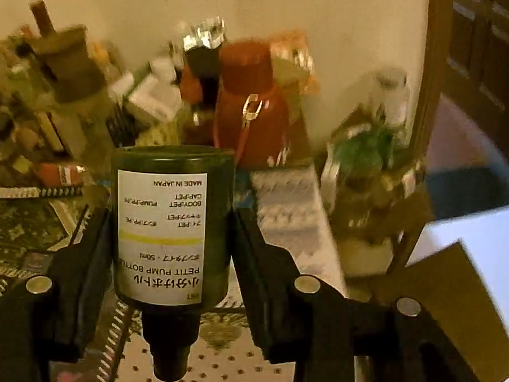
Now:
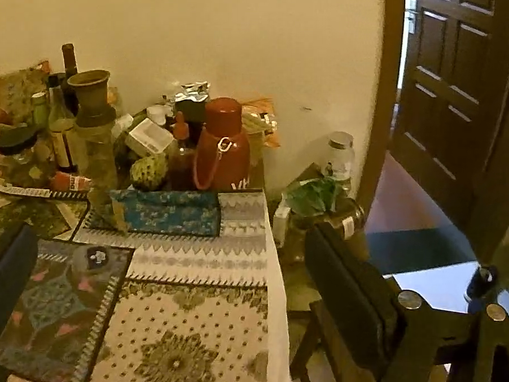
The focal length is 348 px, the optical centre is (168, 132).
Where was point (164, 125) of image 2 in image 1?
[173, 82]
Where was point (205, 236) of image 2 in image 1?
hidden
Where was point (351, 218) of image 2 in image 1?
[411, 173]
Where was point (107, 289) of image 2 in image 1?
[113, 322]
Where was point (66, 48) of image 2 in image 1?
[36, 7]
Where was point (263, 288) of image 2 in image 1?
hidden
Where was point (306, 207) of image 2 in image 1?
[359, 164]
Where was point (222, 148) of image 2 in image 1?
[249, 113]
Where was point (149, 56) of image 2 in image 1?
out of view
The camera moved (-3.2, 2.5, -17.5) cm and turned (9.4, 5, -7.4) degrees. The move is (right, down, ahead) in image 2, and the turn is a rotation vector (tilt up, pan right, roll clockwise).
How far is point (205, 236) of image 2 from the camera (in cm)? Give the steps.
In image 1: hidden, so can't triangulate
Estimated depth ~ 57.4 cm
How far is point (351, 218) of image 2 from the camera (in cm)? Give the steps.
In image 1: (411, 173)
Lens distortion: too large to triangulate
Estimated depth ~ 78.1 cm
